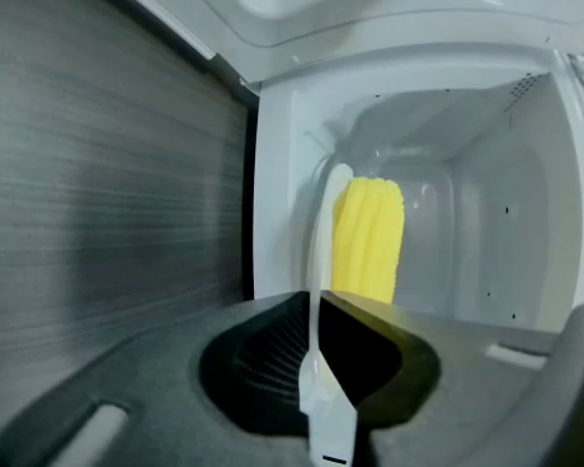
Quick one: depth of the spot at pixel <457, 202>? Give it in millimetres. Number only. 242
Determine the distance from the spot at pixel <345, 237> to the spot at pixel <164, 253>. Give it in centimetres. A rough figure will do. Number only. 11
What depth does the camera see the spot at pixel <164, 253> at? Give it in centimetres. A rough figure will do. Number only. 9
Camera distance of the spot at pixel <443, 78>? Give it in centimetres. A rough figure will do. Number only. 8
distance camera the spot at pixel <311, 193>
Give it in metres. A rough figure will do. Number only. 0.14
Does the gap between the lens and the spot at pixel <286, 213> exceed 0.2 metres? nope
